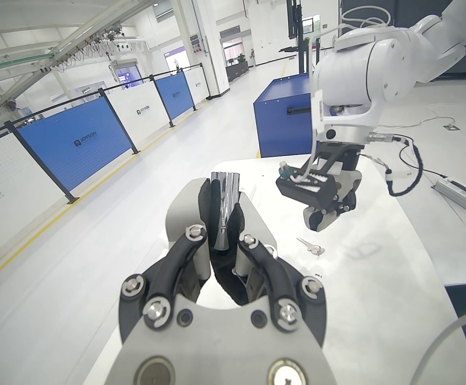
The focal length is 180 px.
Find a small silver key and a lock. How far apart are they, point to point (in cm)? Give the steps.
Small silver key: pixel (311, 248), depth ≈ 38.1 cm
Lock: pixel (226, 189), depth ≈ 11.0 cm
Difference across the image ≈ 22.8 cm
Depth difference = 38.1 - 11.0 = 27.1 cm
Total distance = sqrt(difference across the image^2 + depth difference^2) = sqrt(22.8^2 + 27.1^2) = 35.4 cm
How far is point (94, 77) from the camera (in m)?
5.233
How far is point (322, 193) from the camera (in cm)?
19.4
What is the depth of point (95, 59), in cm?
518.0
